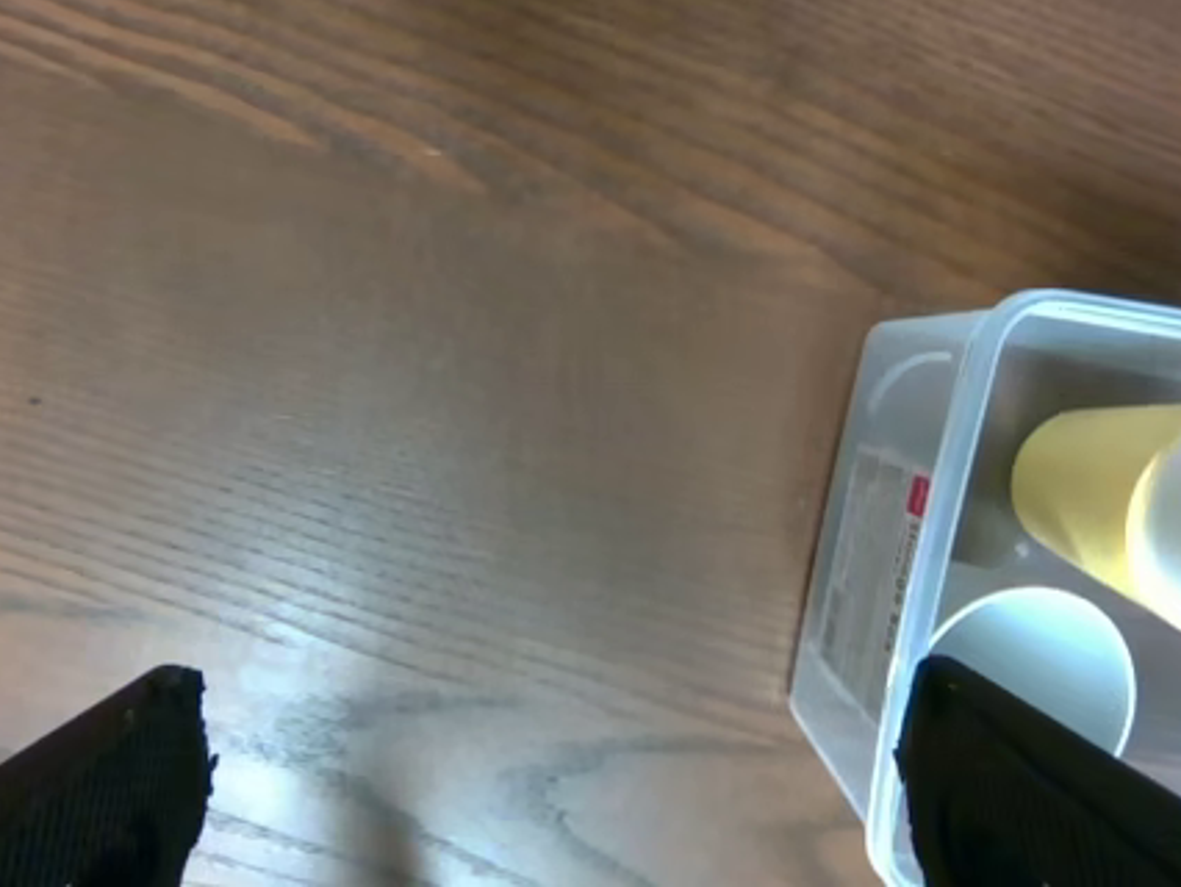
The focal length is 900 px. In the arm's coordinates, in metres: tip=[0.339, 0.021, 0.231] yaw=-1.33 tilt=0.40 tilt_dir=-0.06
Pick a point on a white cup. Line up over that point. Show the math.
White cup: pixel (1032, 636)
Spot straight below the gripper: (452, 431)
Error right in the picture ≈ 0.180 m
Error up in the picture ≈ -0.056 m
Picture right, in the arm's axes = (cos(yaw), sin(yaw)) = (cos(-1.33), sin(-1.33)) = (0.238, -0.971)
Picture up, in the arm's axes = (-sin(yaw), cos(yaw)) = (0.971, 0.238)
Move = error right * picture right + error up * picture up = 0.180 * (0.238, -0.971) + (-0.056) * (0.971, 0.238) = (-0.012, -0.188) m
Goal = tip + move = (0.339, 0.021) + (-0.012, -0.188) = (0.327, -0.167) m
Length of the move = sqrt((-0.012)^2 + (-0.188)^2) = 0.188 m
Lined up before the move (within 0.02 m)? 0.188 >= 0.02, so no
